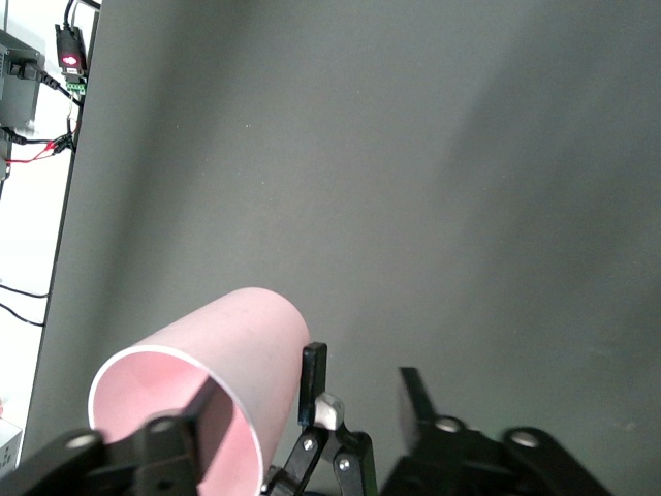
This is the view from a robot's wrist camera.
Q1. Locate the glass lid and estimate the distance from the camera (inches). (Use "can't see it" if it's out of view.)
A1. can't see it

Q2. Say the depth of the spot at x=301, y=442.
A2. about 7.7 inches

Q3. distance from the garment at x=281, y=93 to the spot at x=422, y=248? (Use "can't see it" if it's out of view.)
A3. can't see it

Q4. From this vantage point, how far off is the cup at x=243, y=342? (Use "can't see it" if it's out of view.)
A4. about 6.2 inches

Q5. How far into the scene is the spot at x=316, y=416, counting from the camera?
A5. about 7.8 inches

